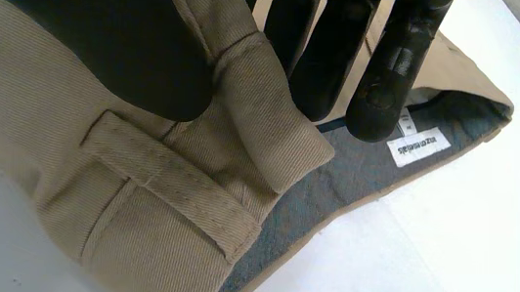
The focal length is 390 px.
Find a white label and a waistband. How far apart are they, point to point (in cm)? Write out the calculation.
White label: pixel (420, 146), depth ≈ 25.8 cm
Waistband: pixel (178, 182), depth ≈ 11.1 cm
Gap in the image plane ≈ 13.5 cm
Depth gap = 25.8 − 11.1 = 14.7 cm
Total distance = √(gap in the image plane² + depth gap²) = √(13.5² + 14.7²) = 20.0 cm
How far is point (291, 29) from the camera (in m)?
0.140
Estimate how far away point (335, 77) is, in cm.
12.5
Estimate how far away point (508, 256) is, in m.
0.261
